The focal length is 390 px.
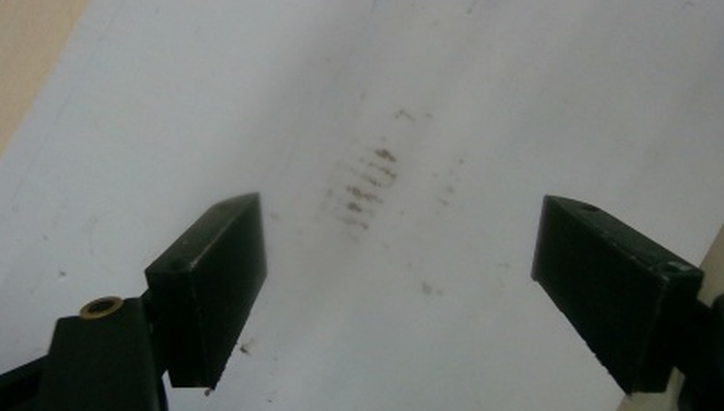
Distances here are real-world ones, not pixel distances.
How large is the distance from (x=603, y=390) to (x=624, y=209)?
0.432ft

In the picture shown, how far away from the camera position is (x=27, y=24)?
327 millimetres

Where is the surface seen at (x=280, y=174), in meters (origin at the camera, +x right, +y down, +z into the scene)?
(-0.062, -0.023, 0.294)

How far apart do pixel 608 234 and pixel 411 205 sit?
0.210 m

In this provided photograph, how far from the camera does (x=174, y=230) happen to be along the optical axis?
0.974 ft

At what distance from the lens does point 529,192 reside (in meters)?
0.285

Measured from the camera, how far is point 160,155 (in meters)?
0.299

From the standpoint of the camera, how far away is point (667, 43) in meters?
0.283

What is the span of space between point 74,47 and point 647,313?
1.288 ft

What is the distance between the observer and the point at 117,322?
6.2cm

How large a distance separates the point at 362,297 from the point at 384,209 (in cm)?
6.7

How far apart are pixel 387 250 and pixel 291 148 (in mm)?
106

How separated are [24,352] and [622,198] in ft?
1.537

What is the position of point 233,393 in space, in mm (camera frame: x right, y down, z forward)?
(-96, 141, 291)

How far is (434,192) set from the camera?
0.288 meters

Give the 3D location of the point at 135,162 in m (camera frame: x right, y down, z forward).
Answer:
(-0.176, -0.033, 0.300)

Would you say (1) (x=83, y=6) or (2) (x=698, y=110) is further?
(1) (x=83, y=6)

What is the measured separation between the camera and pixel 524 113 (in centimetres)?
28.7

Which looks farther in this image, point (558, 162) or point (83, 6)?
point (83, 6)

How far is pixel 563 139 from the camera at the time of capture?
0.285m

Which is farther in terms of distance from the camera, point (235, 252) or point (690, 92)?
point (690, 92)

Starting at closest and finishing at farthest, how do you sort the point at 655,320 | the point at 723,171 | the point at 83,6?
the point at 655,320
the point at 723,171
the point at 83,6

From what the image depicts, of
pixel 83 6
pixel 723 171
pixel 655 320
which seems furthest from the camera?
pixel 83 6
